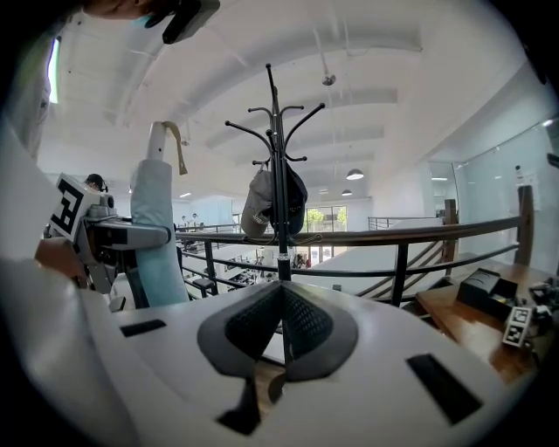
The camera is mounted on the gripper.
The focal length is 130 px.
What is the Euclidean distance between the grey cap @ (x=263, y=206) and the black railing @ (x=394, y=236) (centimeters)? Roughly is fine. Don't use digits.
Sixty-seven centimetres
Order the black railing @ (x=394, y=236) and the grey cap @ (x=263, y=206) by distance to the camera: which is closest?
The grey cap
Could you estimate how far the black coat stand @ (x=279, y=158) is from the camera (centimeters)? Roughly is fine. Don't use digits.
Forty-seven centimetres
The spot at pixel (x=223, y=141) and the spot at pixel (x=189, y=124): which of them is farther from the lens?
The spot at pixel (x=223, y=141)
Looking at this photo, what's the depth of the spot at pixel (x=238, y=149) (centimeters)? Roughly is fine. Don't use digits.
Four hundred nine centimetres
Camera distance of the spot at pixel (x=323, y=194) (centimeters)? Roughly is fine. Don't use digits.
Five hundred ninety-four centimetres
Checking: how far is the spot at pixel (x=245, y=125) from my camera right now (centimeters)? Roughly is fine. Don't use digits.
Three hundred eight centimetres
